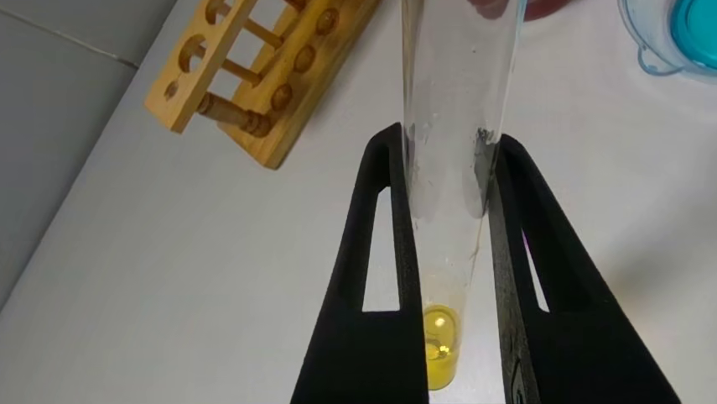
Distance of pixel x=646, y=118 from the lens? approx. 9.3 inches
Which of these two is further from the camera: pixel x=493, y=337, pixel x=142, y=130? pixel x=142, y=130
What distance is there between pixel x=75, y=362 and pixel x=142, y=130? approx. 7.7 inches
